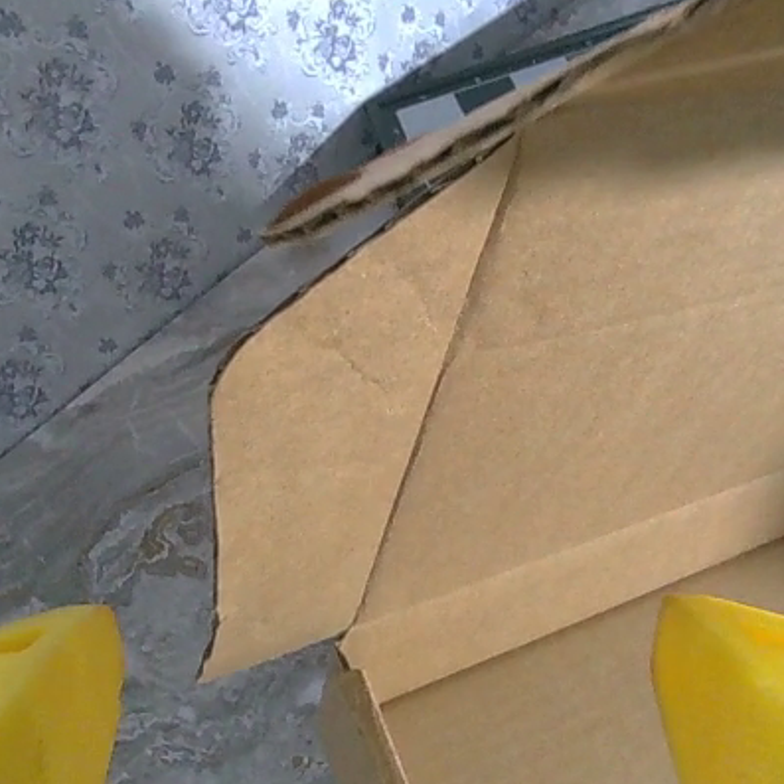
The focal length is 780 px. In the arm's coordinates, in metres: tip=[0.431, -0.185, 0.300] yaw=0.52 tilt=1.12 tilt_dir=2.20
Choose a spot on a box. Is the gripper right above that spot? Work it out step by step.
Box: at (652, 358)
Going straight down, the gripper lands: below the picture
Gap right in the picture ≈ 0.052 m
Gap up in the picture ≈ 0.088 m
Picture right, in the arm's axes = (cos(yaw), sin(yaw)) = (cos(0.52), sin(0.52)) = (0.868, 0.497)
Picture up, in the arm's axes = (-sin(yaw), cos(yaw)) = (-0.497, 0.868)
Move = gap right × picture right + gap up × picture up = 0.052 × (0.868, 0.497) + 0.088 × (-0.497, 0.868) = (0.001, 0.102) m
New position = tip + move = (0.431, -0.185) + (0.001, 0.102) = (0.432, -0.083) m
Distance to move = √(0.001² + 0.102²) = 0.102 m
Lined up (within 0.02 m)? 0.102 ≥ 0.02, so no
